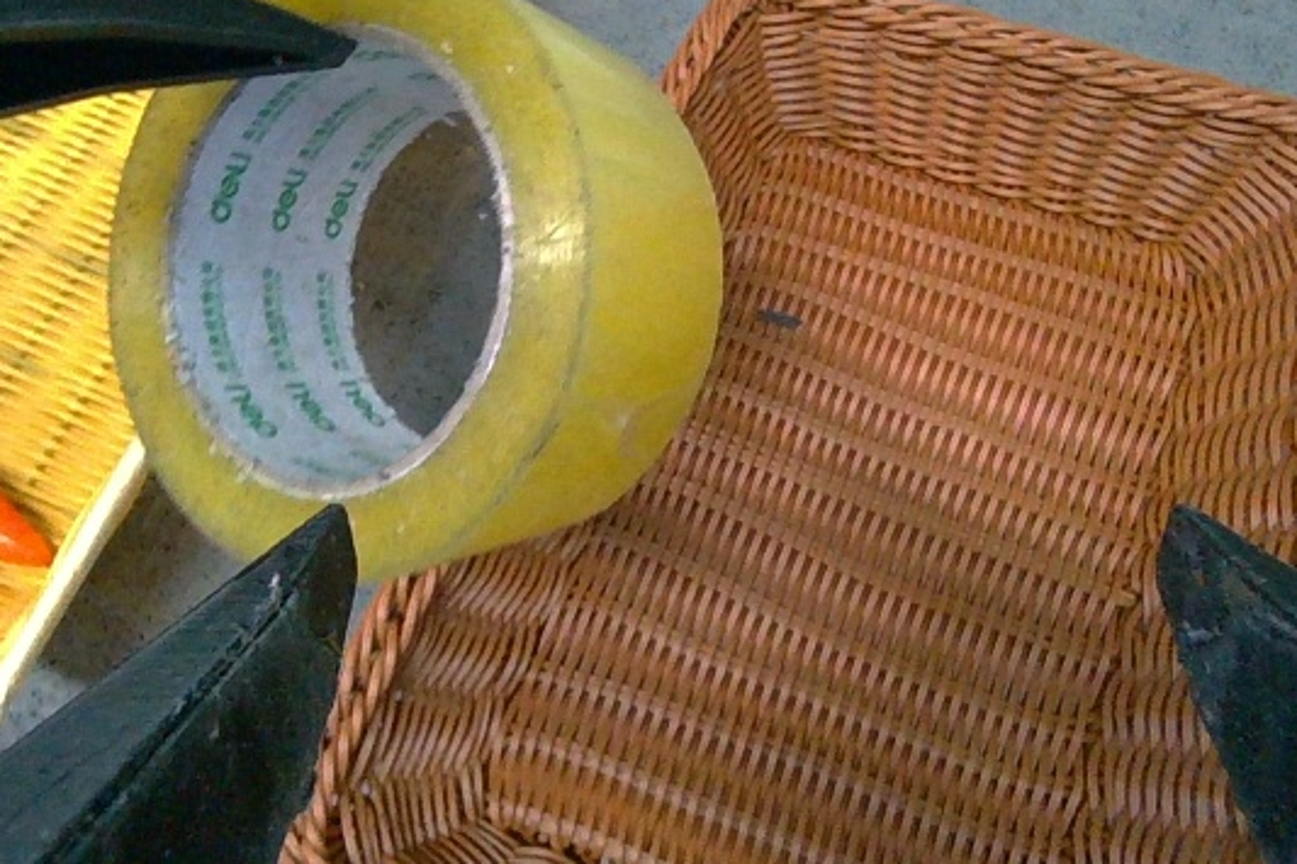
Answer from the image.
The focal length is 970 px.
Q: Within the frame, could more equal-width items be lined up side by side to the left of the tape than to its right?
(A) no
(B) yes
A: (A) no
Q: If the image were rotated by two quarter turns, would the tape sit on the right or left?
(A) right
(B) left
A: (A) right
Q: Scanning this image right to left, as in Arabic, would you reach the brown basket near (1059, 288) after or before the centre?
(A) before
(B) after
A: (A) before
